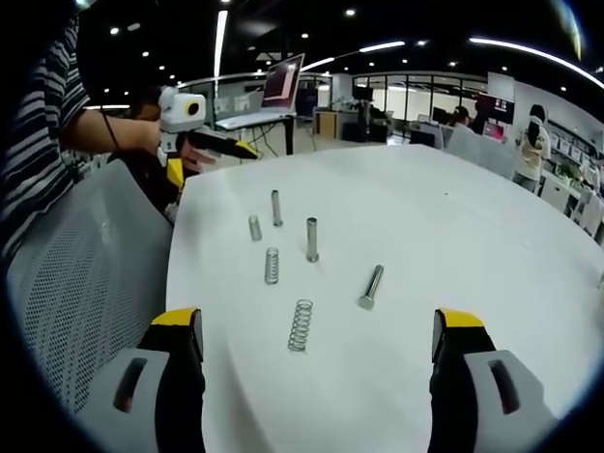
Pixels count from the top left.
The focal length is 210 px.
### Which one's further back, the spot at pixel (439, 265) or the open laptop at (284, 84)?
the open laptop at (284, 84)

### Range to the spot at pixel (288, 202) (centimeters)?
40.5 cm

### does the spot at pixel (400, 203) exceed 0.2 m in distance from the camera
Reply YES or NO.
YES

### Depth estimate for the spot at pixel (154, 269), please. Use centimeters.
26.0 cm

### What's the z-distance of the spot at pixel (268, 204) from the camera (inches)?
15.8 in

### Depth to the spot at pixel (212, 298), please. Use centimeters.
20.9 cm

